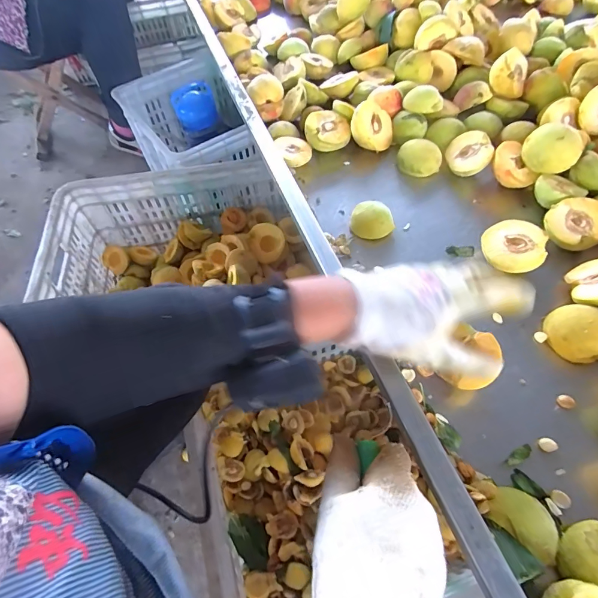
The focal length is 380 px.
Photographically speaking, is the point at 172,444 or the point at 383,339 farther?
the point at 172,444

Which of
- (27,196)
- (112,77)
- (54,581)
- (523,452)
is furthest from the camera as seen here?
(27,196)

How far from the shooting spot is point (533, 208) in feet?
1.670

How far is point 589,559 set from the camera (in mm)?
279

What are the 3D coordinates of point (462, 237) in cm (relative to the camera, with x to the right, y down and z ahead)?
(20.8, -7.8, 48.2)

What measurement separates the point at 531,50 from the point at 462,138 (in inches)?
11.87

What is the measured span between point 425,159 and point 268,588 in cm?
59.9

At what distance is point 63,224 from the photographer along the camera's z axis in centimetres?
73.5

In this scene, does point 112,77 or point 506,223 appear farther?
point 112,77

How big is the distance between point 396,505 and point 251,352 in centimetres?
14.2

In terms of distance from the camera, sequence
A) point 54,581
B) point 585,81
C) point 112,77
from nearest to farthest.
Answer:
point 54,581
point 585,81
point 112,77

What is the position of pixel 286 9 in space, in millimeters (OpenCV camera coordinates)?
(-29, -672, 877)

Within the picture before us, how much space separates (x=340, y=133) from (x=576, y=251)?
352 mm

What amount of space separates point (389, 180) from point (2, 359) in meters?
0.500

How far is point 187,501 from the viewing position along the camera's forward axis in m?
0.703

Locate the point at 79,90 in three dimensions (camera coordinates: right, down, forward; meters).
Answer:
(-0.831, -0.793, 1.432)

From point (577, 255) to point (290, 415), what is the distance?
0.424 metres

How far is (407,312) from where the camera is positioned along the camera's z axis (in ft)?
0.947

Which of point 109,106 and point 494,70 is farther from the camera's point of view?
point 109,106

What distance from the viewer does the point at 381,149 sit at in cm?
57.6

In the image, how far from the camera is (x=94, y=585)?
21.2cm

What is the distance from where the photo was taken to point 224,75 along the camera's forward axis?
2.087 feet

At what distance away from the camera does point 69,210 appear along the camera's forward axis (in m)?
0.770
